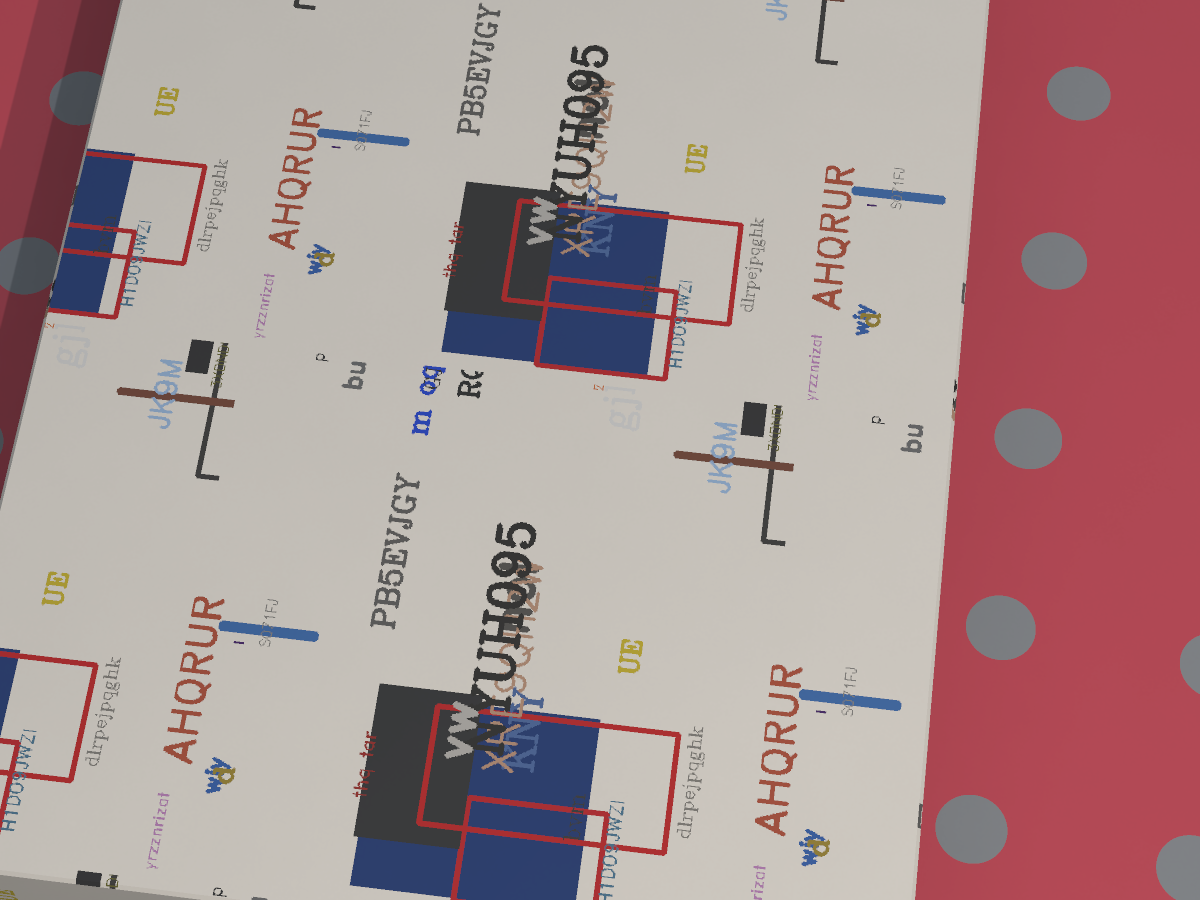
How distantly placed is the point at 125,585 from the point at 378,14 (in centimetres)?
15.6

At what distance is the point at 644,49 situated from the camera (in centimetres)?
68.1

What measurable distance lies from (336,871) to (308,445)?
98mm

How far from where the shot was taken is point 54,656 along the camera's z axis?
0.615 metres

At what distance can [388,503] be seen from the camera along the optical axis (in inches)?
24.81

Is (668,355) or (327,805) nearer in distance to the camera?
(327,805)

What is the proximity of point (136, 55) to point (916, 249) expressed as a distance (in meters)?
0.190

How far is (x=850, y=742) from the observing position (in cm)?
60.6

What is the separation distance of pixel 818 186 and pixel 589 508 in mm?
97

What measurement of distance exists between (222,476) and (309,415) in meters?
0.024

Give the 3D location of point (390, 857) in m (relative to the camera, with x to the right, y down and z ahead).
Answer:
(-0.043, 0.084, 0.595)

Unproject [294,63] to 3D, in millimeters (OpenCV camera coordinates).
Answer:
(-72, -91, 680)

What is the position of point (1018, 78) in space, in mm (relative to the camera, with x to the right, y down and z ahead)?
(109, -96, 747)

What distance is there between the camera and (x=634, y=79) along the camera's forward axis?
678 millimetres

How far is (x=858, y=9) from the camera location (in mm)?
686

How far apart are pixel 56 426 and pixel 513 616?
11.2 centimetres

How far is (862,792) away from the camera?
60.1 centimetres

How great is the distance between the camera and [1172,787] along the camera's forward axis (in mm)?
662

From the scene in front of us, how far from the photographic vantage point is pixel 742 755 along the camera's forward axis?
60.5 cm

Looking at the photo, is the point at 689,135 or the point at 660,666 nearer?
the point at 660,666
